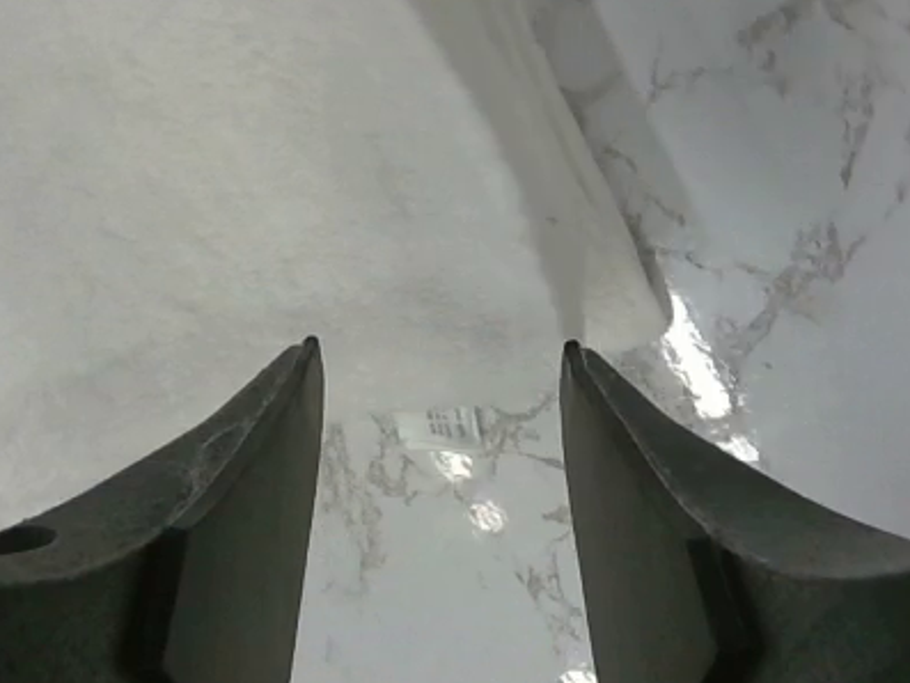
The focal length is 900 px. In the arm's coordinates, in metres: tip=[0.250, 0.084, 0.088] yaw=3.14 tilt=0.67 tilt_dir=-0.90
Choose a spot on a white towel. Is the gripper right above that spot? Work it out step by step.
White towel: pixel (175, 92)
Going straight down, the gripper lands at: (555, 254)
Error right in the image ≈ -0.112 m
Error up in the image ≈ 0.025 m
Image right, in the arm's axes = (cos(yaw), sin(yaw)) = (cos(3.14), sin(3.14)) = (-1.000, 0.002)
Image up, in the arm's axes = (-sin(yaw), cos(yaw)) = (-0.002, -1.000)
Move = error right × image right + error up × image up = -0.112 × (-1.000, 0.002) + 0.025 × (-0.002, -1.000) = (0.112, -0.025) m
Goal = tip + move = (0.250, 0.084) + (0.112, -0.025) = (0.362, 0.059) m
Distance to move = √(0.112² + (-0.025)²) = 0.115 m
Lined up (within 0.02 m)? 0.115 ≥ 0.02, so no
